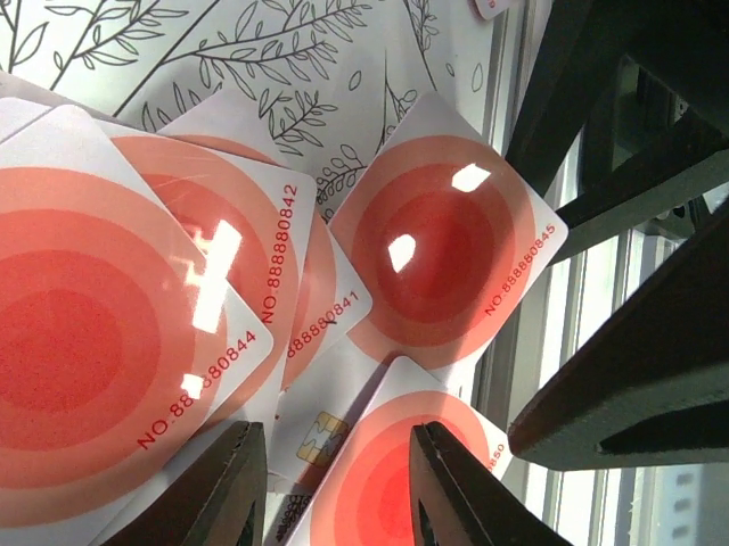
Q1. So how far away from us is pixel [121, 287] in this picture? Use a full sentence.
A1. Pixel [121, 287] appears at a camera distance of 81 mm.

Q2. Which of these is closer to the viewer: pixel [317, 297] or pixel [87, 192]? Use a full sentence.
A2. In the comparison between pixel [317, 297] and pixel [87, 192], the closer to the camera is pixel [87, 192].

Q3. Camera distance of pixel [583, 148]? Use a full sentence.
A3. From the look of it, pixel [583, 148] is 170 mm from the camera.

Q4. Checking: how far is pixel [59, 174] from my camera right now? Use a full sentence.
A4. In this image, the depth of pixel [59, 174] is roughly 75 mm.

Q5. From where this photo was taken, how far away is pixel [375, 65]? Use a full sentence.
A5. The z-distance from the camera to pixel [375, 65] is 119 mm.

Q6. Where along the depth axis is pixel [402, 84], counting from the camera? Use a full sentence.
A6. The distance from the camera to pixel [402, 84] is 124 mm.

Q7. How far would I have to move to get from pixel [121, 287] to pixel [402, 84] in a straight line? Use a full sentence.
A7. Measured in 3D, the distance from pixel [121, 287] to pixel [402, 84] is 83 mm.

